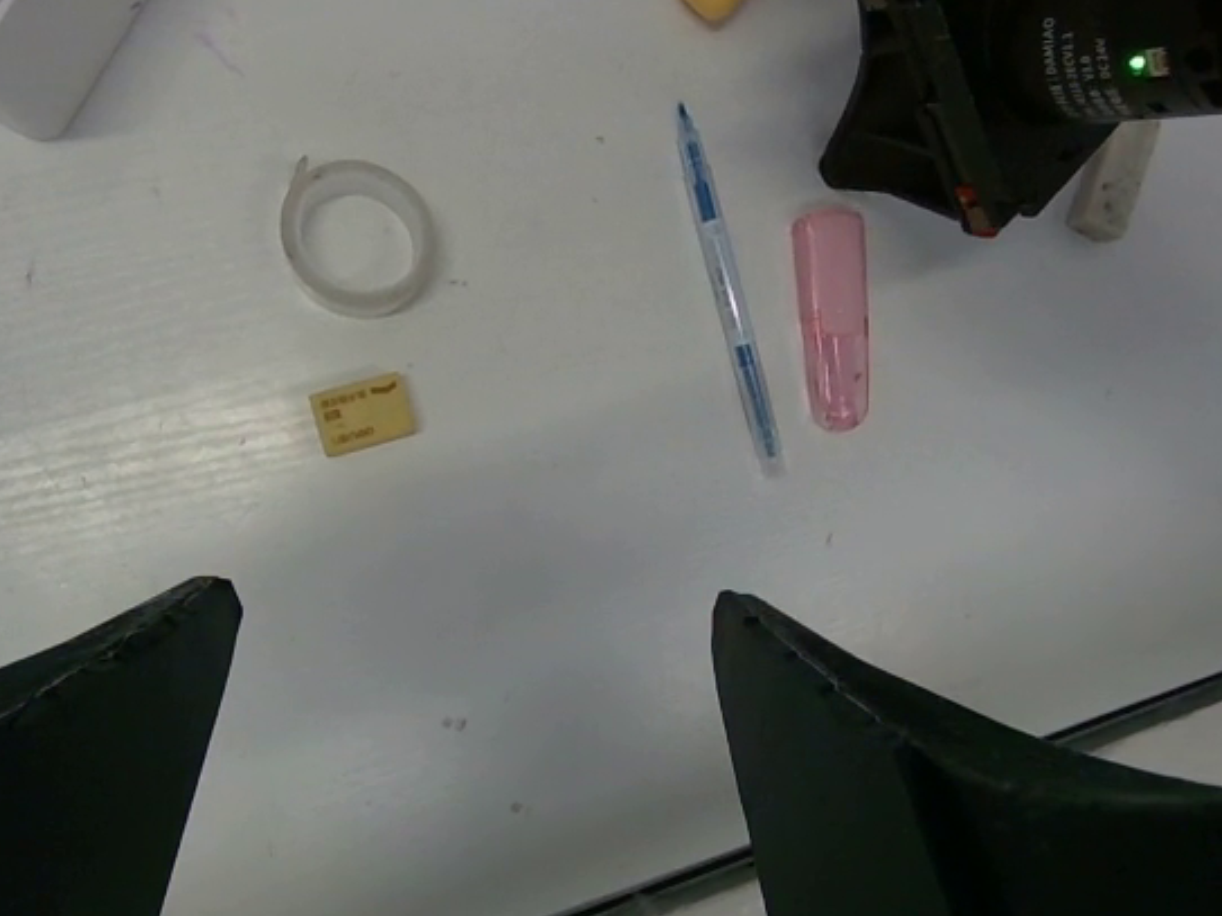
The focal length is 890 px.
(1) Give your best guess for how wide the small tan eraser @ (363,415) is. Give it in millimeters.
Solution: 22
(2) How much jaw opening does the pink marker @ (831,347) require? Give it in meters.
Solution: 0.027
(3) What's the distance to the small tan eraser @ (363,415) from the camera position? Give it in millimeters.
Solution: 303
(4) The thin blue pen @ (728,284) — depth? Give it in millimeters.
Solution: 337
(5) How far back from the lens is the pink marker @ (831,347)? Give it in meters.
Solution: 0.340
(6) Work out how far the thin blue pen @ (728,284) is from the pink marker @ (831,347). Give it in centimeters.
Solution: 4.7
